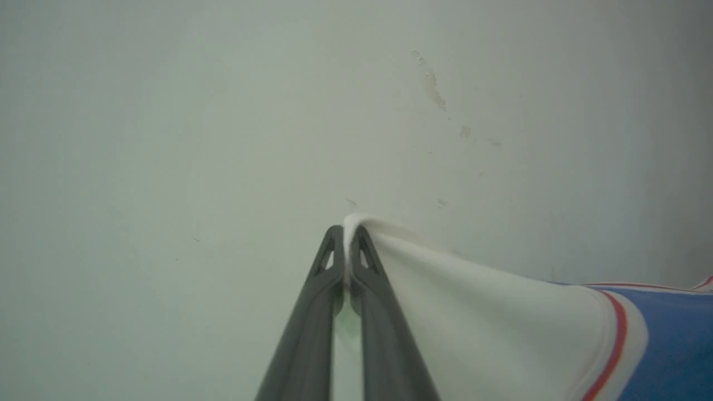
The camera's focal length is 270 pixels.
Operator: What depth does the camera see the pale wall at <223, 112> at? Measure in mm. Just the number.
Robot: 344
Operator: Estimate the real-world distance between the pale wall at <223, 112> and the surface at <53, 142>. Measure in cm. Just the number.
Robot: 22.4
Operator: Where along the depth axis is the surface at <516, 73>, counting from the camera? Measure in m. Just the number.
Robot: 0.383
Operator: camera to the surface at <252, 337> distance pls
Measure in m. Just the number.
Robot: 0.342
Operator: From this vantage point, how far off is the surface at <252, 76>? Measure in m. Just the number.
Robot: 0.354
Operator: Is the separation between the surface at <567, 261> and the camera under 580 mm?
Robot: Yep.
